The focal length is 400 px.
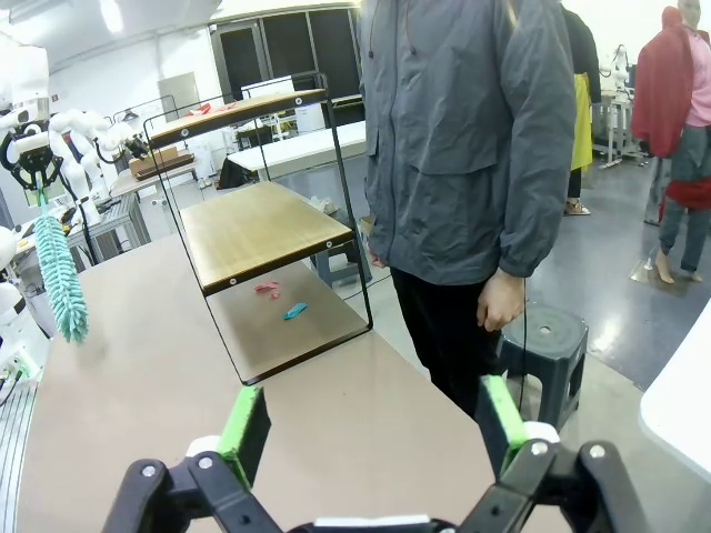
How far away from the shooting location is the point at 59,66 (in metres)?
3.98

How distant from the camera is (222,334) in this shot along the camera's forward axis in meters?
0.64

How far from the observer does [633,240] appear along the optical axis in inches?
83.46

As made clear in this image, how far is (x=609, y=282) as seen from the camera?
5.973 feet

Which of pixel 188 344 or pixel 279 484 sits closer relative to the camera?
pixel 279 484

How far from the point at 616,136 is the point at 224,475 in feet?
15.02

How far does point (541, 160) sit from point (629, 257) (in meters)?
2.01

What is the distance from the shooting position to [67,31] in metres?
3.14

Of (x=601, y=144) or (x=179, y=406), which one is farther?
(x=601, y=144)

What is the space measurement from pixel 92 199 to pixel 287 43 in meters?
5.52

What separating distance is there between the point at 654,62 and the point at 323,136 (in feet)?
6.06

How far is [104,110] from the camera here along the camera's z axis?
4.71 meters

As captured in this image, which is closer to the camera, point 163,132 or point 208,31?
point 163,132

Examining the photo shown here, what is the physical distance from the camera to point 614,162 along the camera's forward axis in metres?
3.33

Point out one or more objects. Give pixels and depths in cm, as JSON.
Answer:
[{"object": "shelf", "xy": [261, 228], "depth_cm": 57.6}]

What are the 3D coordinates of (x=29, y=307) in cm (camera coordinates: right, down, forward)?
(-211.0, 19.3, 196.1)

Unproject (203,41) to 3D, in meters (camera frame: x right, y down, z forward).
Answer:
(-2.441, -3.773, 5.305)

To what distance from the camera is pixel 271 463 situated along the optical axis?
0.41 m
